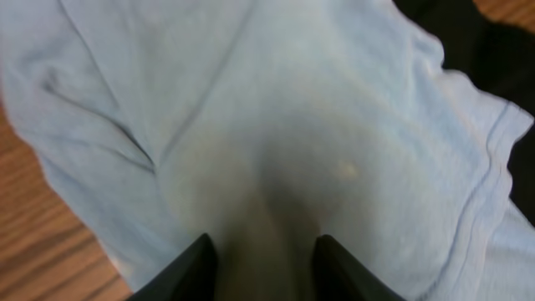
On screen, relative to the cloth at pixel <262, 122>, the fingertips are lower.
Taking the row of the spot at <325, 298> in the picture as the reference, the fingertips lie above it.
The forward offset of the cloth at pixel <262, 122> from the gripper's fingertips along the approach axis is 3.5 cm.
